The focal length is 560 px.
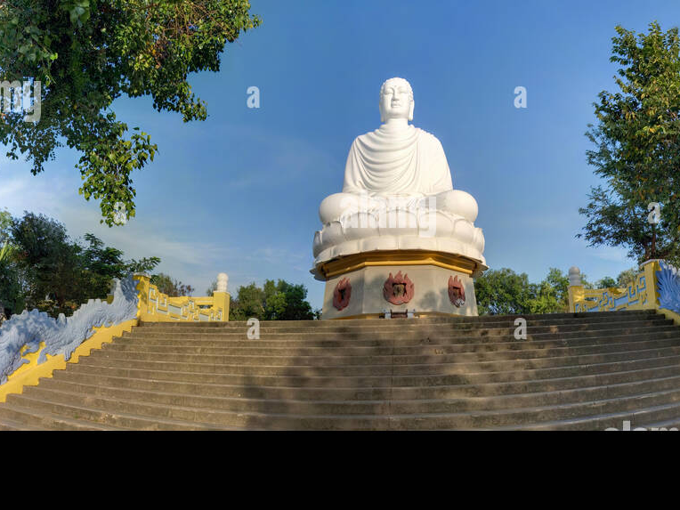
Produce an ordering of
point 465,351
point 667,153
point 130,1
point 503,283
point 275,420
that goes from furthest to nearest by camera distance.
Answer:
1. point 503,283
2. point 667,153
3. point 130,1
4. point 465,351
5. point 275,420

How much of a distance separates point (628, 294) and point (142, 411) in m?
8.41

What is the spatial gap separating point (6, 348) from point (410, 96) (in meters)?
10.6

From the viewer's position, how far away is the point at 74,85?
347 inches

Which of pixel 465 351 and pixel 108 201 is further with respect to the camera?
pixel 108 201

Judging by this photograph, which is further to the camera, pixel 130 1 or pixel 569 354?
pixel 130 1

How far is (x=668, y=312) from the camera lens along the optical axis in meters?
8.57

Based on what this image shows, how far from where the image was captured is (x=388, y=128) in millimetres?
14108

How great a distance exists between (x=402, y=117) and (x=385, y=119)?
1.49 ft

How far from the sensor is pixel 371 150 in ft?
45.1

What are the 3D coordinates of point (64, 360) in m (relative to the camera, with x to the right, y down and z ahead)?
(-3.90, 1.51, 8.38)

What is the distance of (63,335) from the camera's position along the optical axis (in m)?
8.38

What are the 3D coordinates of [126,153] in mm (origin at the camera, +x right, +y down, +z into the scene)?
(-3020, -1454, 8323)

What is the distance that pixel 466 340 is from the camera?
7131 mm

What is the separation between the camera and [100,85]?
9342mm

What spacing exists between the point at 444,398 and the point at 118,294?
21.0 feet

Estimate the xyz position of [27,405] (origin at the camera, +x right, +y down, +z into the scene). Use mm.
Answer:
(-3803, 1845, 7232)

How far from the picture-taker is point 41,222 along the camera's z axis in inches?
769

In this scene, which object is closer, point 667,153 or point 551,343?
point 551,343

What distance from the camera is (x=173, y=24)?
9633mm

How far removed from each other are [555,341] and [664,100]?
17.8 feet

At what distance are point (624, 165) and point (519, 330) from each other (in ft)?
18.8

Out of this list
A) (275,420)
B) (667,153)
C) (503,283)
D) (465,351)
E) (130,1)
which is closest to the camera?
(275,420)
